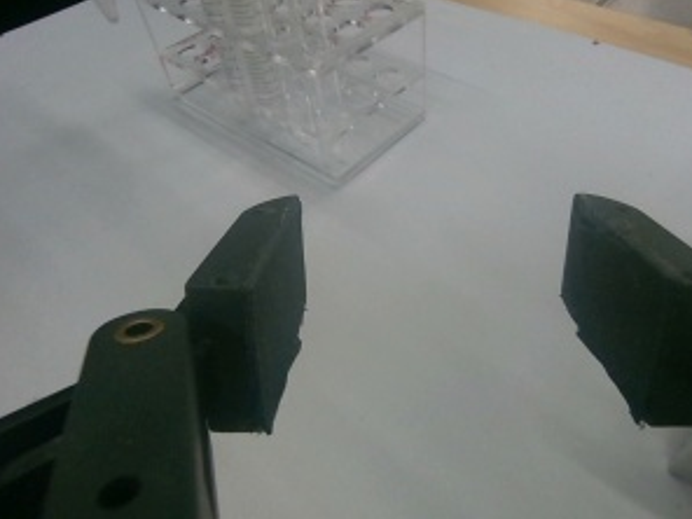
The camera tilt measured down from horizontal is 51 deg.
